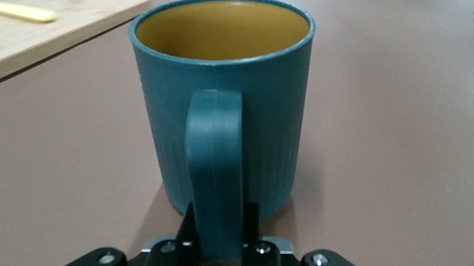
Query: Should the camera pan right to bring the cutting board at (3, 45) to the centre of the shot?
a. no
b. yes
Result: a.
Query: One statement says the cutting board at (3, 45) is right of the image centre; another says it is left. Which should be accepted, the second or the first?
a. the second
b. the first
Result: a.
